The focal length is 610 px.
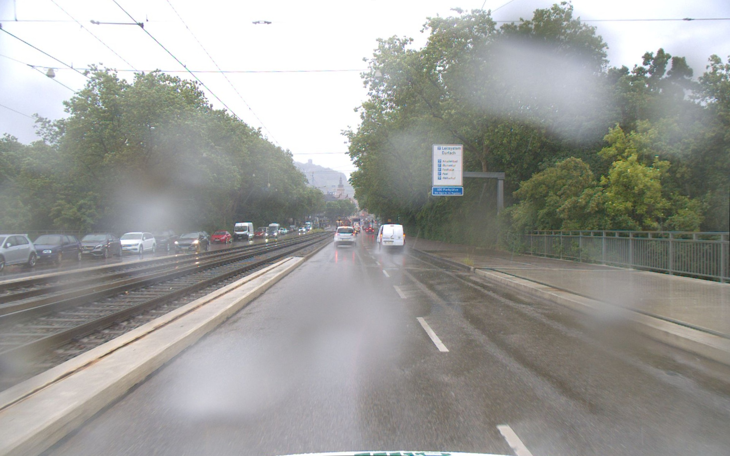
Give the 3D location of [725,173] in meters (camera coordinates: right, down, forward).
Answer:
(14.22, -1.96, 24.65)

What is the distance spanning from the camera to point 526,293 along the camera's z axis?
15.5 metres

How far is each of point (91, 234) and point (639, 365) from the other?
56757mm

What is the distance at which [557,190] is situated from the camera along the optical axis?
29.6 m

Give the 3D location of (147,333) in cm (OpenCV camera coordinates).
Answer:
(-287, 134, 790)

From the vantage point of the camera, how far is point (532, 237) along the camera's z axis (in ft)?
102

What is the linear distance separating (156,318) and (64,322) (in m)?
1.39

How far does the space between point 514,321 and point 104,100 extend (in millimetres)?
55529

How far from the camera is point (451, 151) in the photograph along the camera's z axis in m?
38.6

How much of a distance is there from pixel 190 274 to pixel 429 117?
30388mm

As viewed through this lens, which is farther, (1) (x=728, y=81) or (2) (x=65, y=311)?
(1) (x=728, y=81)

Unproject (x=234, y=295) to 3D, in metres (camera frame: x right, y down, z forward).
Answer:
(-2.74, 1.36, 12.34)

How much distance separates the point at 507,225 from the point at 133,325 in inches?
1180

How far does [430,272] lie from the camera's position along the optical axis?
38.6 meters

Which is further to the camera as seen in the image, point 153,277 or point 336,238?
point 336,238

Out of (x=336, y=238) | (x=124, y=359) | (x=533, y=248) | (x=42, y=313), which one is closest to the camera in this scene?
(x=124, y=359)

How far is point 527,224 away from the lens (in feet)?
103

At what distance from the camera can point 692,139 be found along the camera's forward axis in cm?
2684

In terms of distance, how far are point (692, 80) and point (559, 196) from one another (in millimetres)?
16303

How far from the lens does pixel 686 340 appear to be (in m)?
8.20

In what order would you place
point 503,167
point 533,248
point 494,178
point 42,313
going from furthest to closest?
point 503,167
point 494,178
point 533,248
point 42,313

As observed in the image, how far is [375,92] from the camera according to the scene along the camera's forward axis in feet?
135
